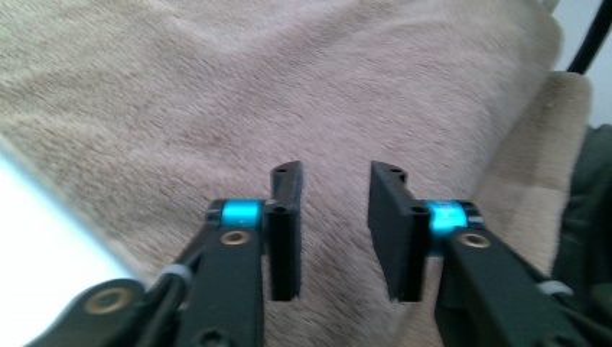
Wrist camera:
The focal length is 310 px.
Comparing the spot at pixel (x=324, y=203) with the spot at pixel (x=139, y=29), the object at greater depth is the spot at pixel (x=139, y=29).
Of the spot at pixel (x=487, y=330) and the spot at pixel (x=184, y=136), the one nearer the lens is the spot at pixel (x=487, y=330).
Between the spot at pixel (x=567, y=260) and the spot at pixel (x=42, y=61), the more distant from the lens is the spot at pixel (x=567, y=260).
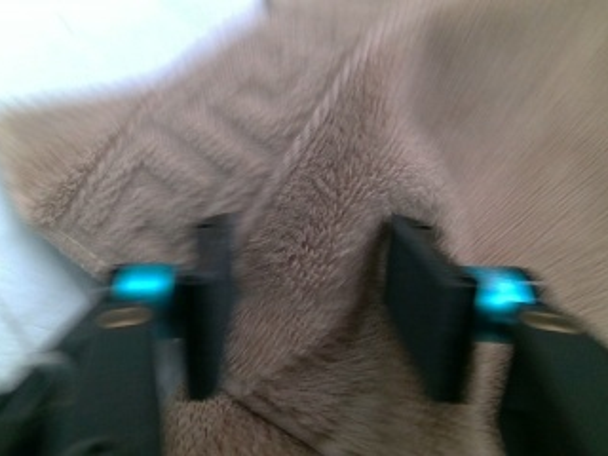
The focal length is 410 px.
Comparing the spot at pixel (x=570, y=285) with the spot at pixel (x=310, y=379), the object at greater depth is the spot at pixel (x=570, y=285).
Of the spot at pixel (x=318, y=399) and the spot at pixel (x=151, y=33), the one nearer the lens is the spot at pixel (x=318, y=399).
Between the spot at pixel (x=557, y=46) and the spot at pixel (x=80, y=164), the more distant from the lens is the spot at pixel (x=557, y=46).
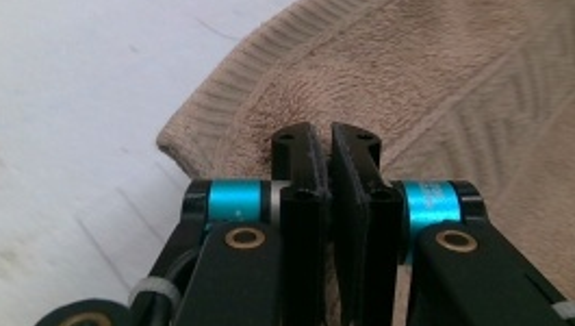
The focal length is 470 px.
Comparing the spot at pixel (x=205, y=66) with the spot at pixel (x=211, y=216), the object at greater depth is the spot at pixel (x=205, y=66).
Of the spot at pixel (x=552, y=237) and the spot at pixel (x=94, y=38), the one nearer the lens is the spot at pixel (x=552, y=237).
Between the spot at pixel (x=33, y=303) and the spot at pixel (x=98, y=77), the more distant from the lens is the spot at pixel (x=98, y=77).
